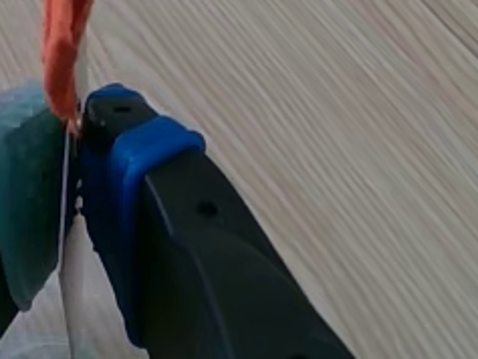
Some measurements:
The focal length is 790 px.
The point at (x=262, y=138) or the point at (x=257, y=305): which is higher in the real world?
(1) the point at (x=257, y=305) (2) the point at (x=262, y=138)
1
